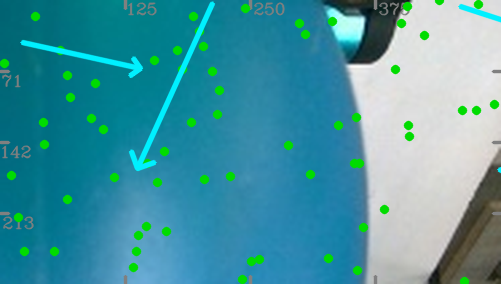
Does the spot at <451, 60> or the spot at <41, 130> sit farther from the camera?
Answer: the spot at <451, 60>
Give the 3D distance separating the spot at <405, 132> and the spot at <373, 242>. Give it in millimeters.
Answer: 79 mm
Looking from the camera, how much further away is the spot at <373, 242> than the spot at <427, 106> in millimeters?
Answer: 61 mm
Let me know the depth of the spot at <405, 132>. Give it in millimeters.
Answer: 285 mm
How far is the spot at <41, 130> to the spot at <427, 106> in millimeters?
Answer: 246 mm
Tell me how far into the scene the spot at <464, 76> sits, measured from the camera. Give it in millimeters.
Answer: 270 mm
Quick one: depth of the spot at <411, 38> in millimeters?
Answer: 248 mm
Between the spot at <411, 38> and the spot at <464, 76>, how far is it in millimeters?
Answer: 37 mm
